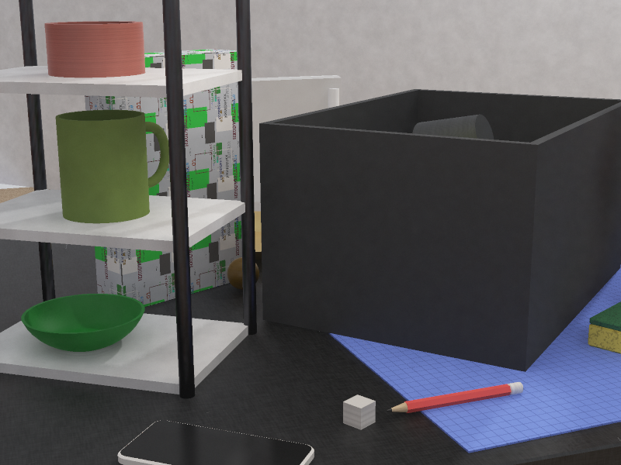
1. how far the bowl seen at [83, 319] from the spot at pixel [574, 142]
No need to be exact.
54 cm.
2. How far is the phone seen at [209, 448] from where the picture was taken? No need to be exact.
74 cm.
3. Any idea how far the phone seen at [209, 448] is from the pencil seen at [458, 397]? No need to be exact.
23 cm.
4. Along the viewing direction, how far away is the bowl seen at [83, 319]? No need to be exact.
100 cm.
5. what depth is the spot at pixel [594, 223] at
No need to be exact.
107 cm.
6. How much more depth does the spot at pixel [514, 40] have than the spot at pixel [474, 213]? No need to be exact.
296 cm.
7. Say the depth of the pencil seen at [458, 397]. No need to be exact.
83 cm.
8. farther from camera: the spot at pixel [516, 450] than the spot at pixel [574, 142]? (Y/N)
N.
